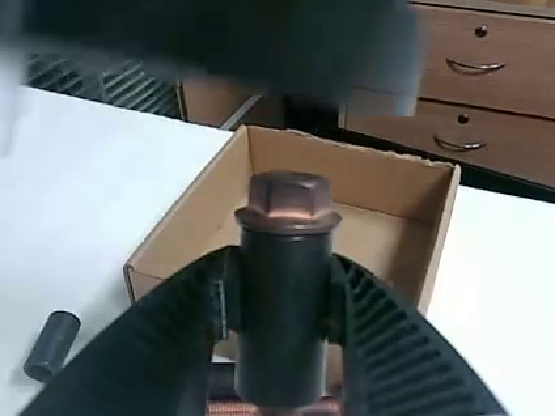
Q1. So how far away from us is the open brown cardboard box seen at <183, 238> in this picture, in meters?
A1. 0.383 m

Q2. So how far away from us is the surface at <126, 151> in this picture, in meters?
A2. 0.504 m

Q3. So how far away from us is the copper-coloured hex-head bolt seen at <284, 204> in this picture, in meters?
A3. 0.121 m

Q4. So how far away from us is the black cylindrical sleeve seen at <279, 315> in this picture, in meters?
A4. 0.125 m

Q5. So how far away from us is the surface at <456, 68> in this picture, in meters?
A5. 1.266 m

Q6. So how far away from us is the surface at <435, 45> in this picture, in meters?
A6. 1.249 m

